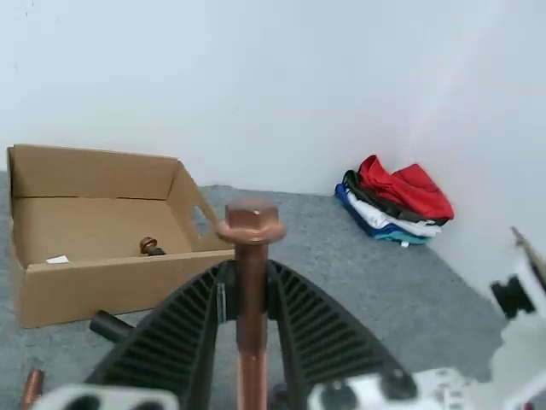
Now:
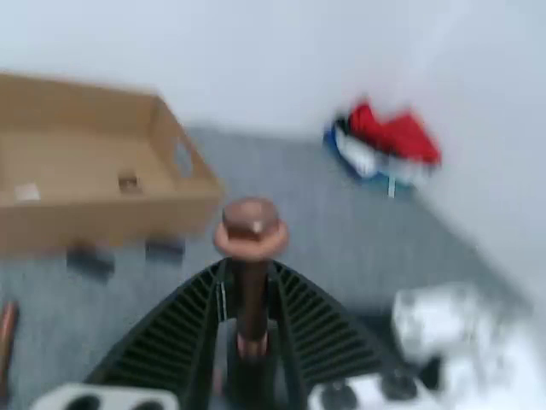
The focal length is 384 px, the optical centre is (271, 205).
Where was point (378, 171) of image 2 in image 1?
[390, 223]
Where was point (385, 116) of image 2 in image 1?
[393, 170]
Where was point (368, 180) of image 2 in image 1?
[381, 232]
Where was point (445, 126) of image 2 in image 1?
[453, 179]
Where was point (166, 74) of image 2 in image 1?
[185, 142]
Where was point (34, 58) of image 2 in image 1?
[67, 134]
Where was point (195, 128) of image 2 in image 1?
[212, 189]
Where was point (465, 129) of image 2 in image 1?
[472, 181]
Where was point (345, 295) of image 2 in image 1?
hidden
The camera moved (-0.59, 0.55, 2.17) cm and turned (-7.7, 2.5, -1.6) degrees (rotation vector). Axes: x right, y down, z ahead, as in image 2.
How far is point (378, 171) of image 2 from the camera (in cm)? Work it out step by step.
In image 1: (390, 223)
Lens distortion: small
With the camera's turn undone = (390, 223) rotated by (7.7, -2.5, 1.6) degrees = (372, 174)
Shift in x = 372 − 378 = -6 px, too small to triangulate
Depth by eye ≈ 69.1 cm
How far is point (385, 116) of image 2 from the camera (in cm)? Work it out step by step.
In image 1: (393, 170)
Lens distortion: small
With the camera's turn undone = (393, 170) rotated by (7.7, -2.5, 1.6) degrees = (379, 121)
Shift in x = 379 − 385 = -6 px, too small to triangulate
Depth by eye ≈ 81.5 cm
